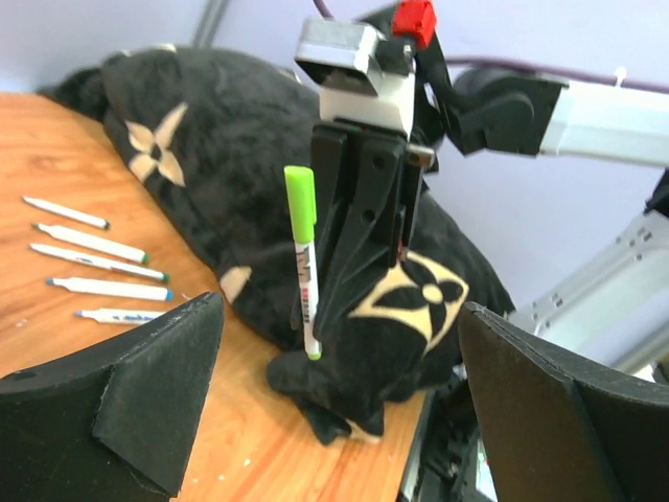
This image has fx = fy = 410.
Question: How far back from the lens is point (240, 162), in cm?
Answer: Point (240, 162) is at a depth of 48.4 cm.

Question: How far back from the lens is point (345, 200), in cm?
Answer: Point (345, 200) is at a depth of 25.9 cm.

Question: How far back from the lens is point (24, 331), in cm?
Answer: Point (24, 331) is at a depth of 32.6 cm.

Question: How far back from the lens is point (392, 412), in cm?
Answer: Point (392, 412) is at a depth of 49.0 cm.

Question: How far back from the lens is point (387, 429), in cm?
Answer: Point (387, 429) is at a depth of 46.5 cm.

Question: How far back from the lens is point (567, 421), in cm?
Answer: Point (567, 421) is at a depth of 7.5 cm.

